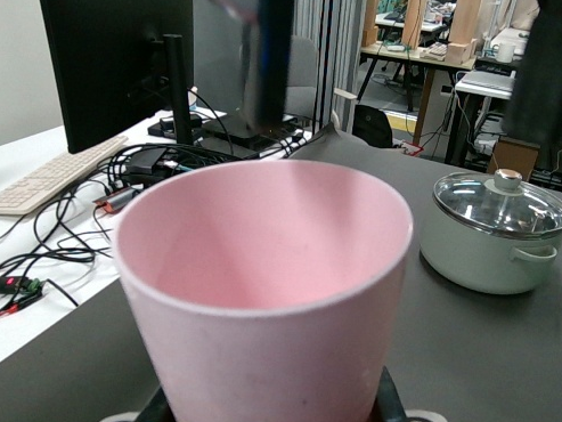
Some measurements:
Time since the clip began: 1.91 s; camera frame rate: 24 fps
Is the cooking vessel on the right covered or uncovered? It is covered with a glass lid.
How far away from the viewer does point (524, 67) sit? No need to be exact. 18 cm
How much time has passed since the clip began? 1.91 s
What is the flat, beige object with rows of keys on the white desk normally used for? Typing on a computer
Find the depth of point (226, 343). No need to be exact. 8 cm
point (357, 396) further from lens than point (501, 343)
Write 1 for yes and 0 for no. 0
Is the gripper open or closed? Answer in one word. Open
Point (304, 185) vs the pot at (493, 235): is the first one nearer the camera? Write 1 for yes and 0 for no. 1
